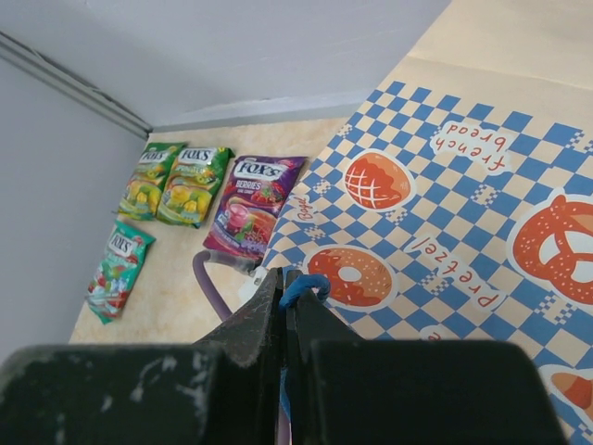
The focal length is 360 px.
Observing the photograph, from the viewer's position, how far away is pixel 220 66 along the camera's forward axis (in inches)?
21.74

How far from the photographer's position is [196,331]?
1.740 feet

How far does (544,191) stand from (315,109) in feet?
1.34

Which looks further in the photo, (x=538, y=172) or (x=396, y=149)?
(x=396, y=149)

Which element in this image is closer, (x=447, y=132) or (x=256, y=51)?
(x=447, y=132)

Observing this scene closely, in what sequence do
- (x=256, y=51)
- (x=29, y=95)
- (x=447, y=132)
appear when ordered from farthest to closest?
(x=29, y=95) → (x=256, y=51) → (x=447, y=132)

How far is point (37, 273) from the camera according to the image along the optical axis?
0.72 meters

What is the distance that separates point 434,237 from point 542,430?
0.17 metres

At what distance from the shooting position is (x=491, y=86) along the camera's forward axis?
0.22 m

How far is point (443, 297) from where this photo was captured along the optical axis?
0.18 metres

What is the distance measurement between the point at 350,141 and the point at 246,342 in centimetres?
20.6

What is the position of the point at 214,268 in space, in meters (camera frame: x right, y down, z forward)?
(-0.124, 0.065, 0.552)

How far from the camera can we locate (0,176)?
0.66 m

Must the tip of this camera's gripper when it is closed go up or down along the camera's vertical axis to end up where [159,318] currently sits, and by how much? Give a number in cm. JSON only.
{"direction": "down", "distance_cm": 13.0}

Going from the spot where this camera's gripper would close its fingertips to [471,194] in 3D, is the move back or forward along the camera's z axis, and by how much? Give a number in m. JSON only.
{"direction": "forward", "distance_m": 0.046}

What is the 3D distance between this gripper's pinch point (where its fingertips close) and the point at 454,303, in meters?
0.09

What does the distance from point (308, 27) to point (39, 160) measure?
593 millimetres

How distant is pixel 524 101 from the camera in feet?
0.68

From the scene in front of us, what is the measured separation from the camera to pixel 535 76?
213 millimetres

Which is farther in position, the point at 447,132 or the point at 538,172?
the point at 447,132

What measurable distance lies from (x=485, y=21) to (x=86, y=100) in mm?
760

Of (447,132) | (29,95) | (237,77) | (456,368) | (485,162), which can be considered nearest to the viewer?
(456,368)

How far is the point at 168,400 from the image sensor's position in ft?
0.10

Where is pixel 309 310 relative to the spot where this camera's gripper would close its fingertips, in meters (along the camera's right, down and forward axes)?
(0.007, 0.002, -0.052)

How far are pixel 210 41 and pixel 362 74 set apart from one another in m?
0.22

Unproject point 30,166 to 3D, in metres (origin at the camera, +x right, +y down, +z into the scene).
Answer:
(-0.511, -0.114, 0.689)

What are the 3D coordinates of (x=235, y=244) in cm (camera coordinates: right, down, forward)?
(-8.5, 2.6, 51.1)
